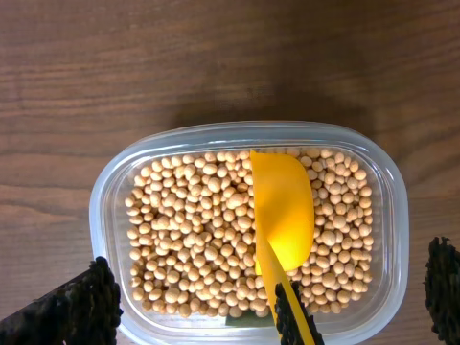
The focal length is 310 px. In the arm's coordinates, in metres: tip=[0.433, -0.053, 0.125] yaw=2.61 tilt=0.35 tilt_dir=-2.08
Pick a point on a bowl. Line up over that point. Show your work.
Bowl: at (348, 327)
Going straight down, the gripper lands at: (262, 240)
Offset right in the picture ≈ 0.047 m
Offset up in the picture ≈ -0.054 m
Picture right, in the arm's axes = (cos(yaw), sin(yaw)) = (cos(2.61), sin(2.61)) = (-0.862, 0.507)
Picture up, in the arm's axes = (-sin(yaw), cos(yaw)) = (-0.507, -0.862)
Move = offset right × picture right + offset up × picture up = 0.047 × (-0.862, 0.507) + (-0.054) × (-0.507, -0.862) = (-0.013, 0.070) m
Goal = tip + move = (0.433, -0.053) + (-0.013, 0.070) = (0.420, 0.017) m
Length of the move = √((-0.013)² + 0.070²) = 0.071 m
Lined up before moving (within 0.02 m)? 0.071 ≥ 0.02, so no
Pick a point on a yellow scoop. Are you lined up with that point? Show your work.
Yellow scoop: at (282, 186)
Going straight down, the gripper lands at: (262, 240)
Offset right in the picture ≈ 0.010 m
Offset up in the picture ≈ 0.023 m
Picture right, in the arm's axes = (cos(yaw), sin(yaw)) = (cos(2.61), sin(2.61)) = (-0.862, 0.507)
Picture up, in the arm's axes = (-sin(yaw), cos(yaw)) = (-0.507, -0.862)
Move = offset right × picture right + offset up × picture up = 0.010 × (-0.862, 0.507) + 0.023 × (-0.507, -0.862) = (-0.020, -0.015) m
Goal = tip + move = (0.433, -0.053) + (-0.020, -0.015) = (0.413, -0.068) m
Length of the move = √((-0.020)² + (-0.015)²) = 0.025 m
Lined up (within 0.02 m)? 0.025 ≥ 0.02, so no
